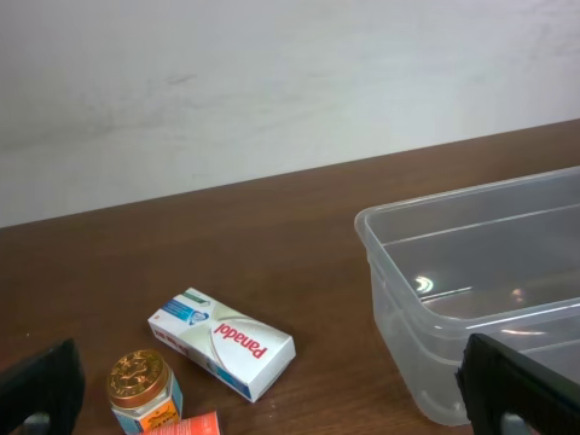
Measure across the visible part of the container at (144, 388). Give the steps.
Physical size: about 4.1 cm
Opposite edges: (110, 400), (175, 381)
Apparent size = sqrt((175 - 110)^2 + (400 - 381)^2) = 68 px
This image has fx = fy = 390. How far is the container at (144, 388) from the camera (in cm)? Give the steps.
Depth = focal length * physical size / apparent size = 390 * 4.1 / 68 = 23.5 cm
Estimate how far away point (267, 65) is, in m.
0.553
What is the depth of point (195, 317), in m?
0.325
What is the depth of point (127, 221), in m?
0.564
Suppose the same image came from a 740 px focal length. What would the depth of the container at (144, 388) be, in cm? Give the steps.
Depth = focal length * physical size / apparent size = 740 * 4.1 / 68 = 44.6 cm
